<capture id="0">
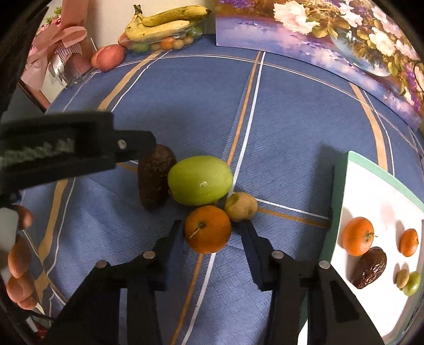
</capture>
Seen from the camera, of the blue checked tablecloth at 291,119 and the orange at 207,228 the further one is the blue checked tablecloth.
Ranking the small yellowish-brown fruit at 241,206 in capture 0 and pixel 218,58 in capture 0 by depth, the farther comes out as pixel 218,58 in capture 0.
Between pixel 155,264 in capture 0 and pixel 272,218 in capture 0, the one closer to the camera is pixel 155,264 in capture 0.
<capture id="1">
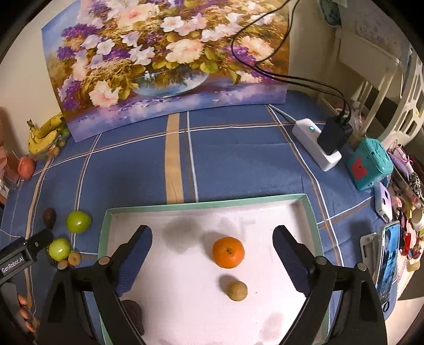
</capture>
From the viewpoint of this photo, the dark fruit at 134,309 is 13.5 centimeters away.
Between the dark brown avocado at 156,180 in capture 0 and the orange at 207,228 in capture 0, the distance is 5.8 centimeters.
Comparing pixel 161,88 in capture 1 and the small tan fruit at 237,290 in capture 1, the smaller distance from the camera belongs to the small tan fruit at 237,290 in capture 1.
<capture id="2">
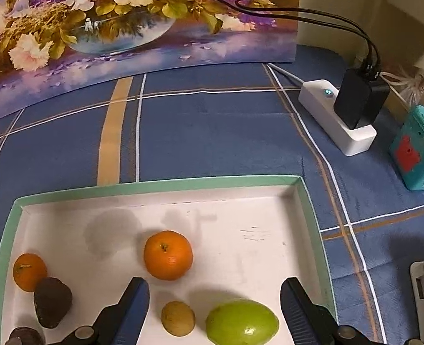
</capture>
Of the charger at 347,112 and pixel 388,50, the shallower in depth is the charger at 347,112.
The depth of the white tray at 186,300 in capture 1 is 16.3 centimeters.
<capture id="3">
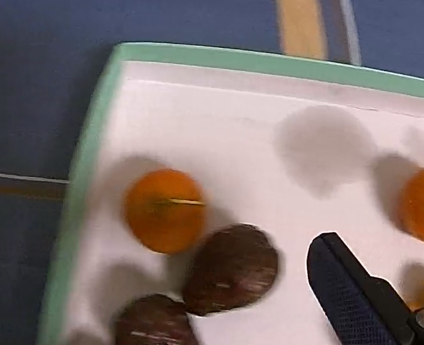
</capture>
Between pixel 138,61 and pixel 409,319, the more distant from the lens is pixel 138,61.
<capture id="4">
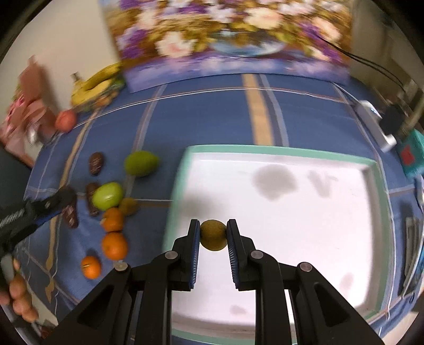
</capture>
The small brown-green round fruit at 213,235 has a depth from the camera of 12.3 centimeters.
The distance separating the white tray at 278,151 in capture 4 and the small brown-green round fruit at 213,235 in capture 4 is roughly 13.2 centimeters.
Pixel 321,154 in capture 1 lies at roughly 24.8 centimeters from the camera.
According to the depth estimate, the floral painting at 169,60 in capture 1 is 25.7 centimeters from the camera.
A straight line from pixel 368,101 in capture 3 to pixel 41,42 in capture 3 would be 19.2 centimeters long.
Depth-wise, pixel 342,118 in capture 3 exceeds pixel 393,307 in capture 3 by 12.7 centimeters.
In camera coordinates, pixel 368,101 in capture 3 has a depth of 20.6 centimeters.
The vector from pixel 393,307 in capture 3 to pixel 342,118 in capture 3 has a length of 14.3 centimeters.
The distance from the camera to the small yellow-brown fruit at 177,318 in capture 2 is 15.4 centimeters.
